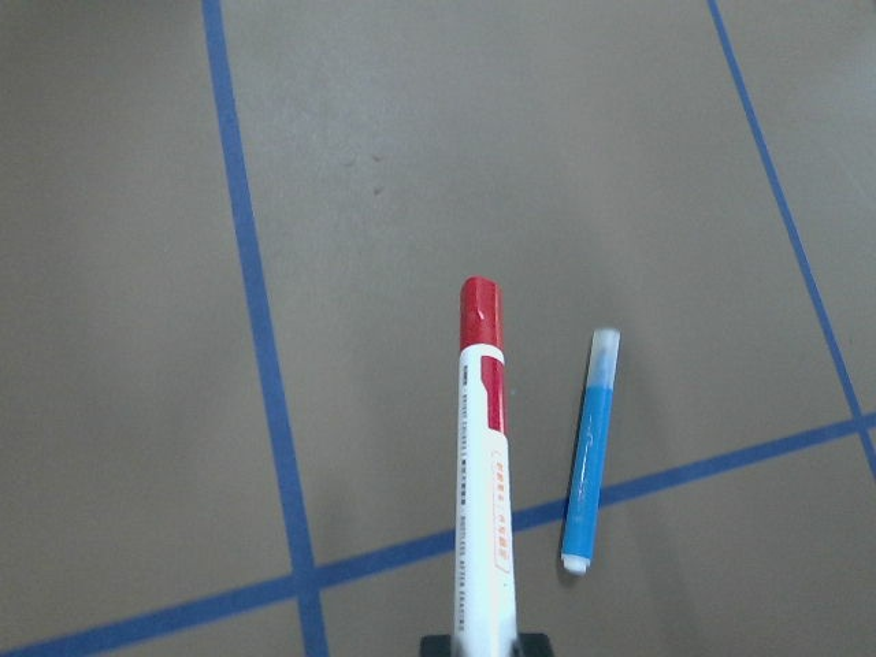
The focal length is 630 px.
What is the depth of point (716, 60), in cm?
50.5
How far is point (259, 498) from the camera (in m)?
0.287
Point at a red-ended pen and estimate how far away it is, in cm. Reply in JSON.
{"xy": [485, 608], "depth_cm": 14.3}
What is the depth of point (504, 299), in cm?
36.7
